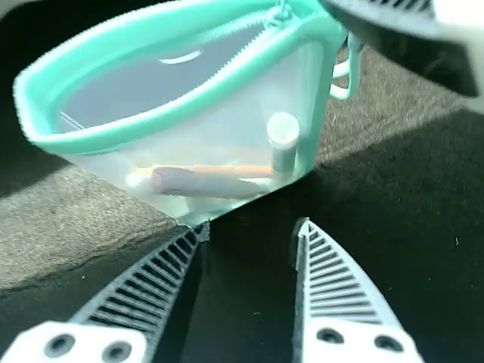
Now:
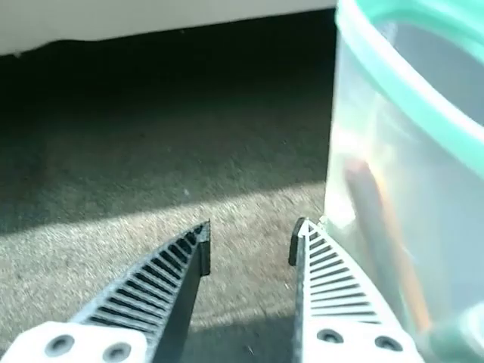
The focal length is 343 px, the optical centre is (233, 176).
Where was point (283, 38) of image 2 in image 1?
out of view
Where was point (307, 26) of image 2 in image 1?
out of view
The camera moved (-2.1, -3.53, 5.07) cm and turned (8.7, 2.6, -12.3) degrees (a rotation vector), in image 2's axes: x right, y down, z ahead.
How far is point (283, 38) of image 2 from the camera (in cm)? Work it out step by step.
Same point in image 1: out of view, so can't triangulate
Estimated depth: about 33.0 cm
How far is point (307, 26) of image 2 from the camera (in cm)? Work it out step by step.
Same point in image 1: out of view, so can't triangulate
Estimated depth: about 33.3 cm
